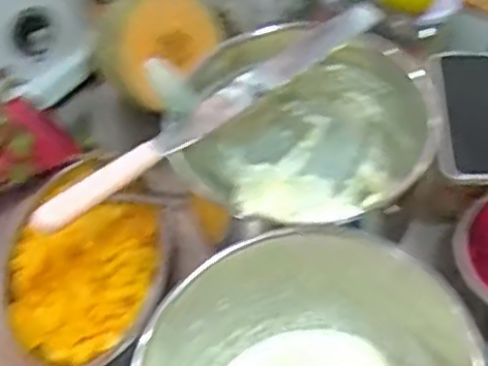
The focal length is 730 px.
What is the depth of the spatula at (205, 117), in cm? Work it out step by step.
Endpoints: (32, 229), (374, 7)
Actual span ≈ 35.5 cm
Apparent span = √((374 − 32)² + (229 − 7)²) = 408 px
Distance = focal length × actual span ÷ apparent span = 730 × 35.5 ÷ 408 = 63.5 cm
